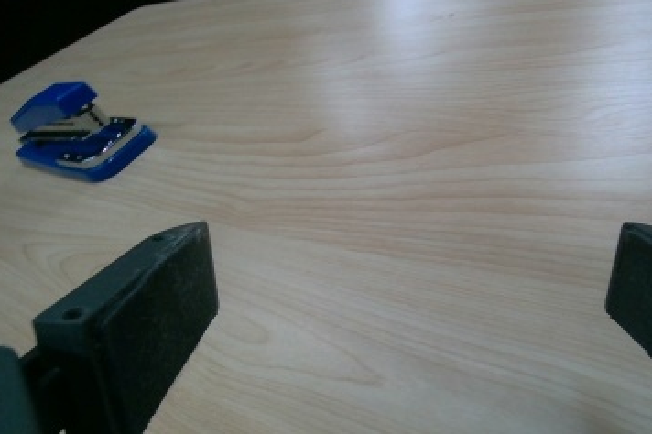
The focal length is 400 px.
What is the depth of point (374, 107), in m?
0.26
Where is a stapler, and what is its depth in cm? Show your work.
Pixel: (81, 145)
Endpoints: (26, 103), (121, 169)
Size in the image = √((121 − 26)² + (169 − 103)²) = 116 px
True size ≈ 7.9 cm
Depth = focal length × true size / size in the image = 400 × 7.9 / 116 = 27.2 cm
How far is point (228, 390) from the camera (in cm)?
14.4
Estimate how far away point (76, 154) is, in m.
0.28
